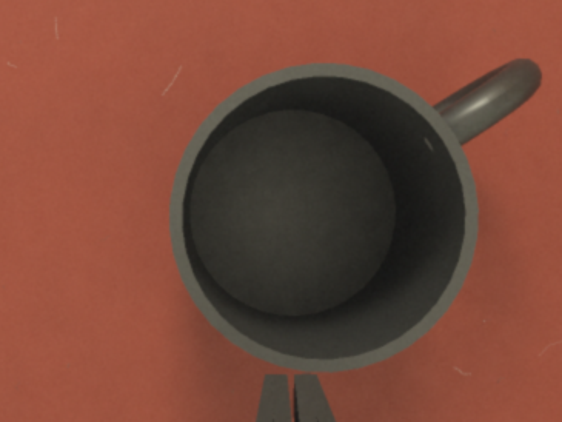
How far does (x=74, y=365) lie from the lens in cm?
33.4

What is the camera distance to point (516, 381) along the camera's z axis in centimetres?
34.4

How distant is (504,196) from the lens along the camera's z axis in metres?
0.34

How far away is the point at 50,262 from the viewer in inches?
13.12

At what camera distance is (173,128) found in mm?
335

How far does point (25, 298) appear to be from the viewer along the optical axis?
13.10 inches

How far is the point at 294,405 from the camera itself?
16.3 centimetres

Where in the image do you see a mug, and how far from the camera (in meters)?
(333, 210), 0.335 meters

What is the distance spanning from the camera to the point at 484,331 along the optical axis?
34.3 cm
